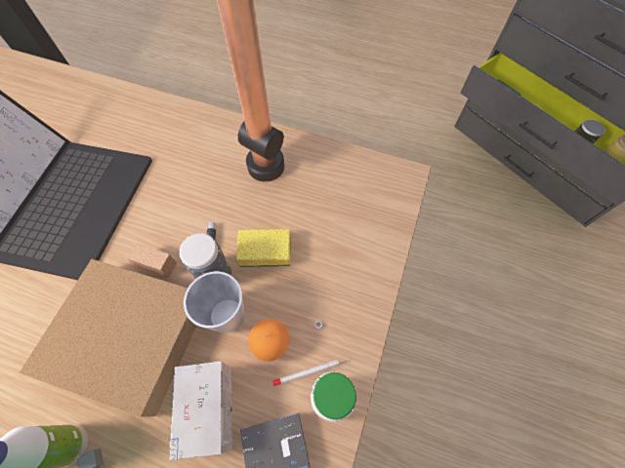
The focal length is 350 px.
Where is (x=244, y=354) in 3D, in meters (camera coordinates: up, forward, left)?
(-0.211, 0.615, 0.119)

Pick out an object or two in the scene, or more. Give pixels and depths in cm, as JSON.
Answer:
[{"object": "box", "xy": [115, 339], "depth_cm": 56.8}, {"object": "jar", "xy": [333, 396], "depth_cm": 46.4}, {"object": "cup", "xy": [215, 302], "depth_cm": 64.3}, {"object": "laptop", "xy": [59, 194], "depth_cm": 75.0}]

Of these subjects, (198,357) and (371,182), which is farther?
(371,182)

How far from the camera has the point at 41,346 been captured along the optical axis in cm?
56.3

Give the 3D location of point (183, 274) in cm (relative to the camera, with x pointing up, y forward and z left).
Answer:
(-7.9, 68.2, 25.1)

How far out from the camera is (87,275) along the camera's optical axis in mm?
618

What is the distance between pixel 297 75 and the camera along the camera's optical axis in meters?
1.891

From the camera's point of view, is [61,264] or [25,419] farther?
[61,264]

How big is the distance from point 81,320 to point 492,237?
1426 mm

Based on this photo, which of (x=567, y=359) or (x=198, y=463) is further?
(x=567, y=359)

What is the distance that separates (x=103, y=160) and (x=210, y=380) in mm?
570

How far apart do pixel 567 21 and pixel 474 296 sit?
95.8 centimetres

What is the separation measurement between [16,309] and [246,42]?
2.072ft

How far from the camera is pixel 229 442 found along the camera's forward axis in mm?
538

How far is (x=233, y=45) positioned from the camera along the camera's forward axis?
510mm

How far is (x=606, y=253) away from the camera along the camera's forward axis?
1.417 m

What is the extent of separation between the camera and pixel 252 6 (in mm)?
475

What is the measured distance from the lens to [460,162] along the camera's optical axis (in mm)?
1626
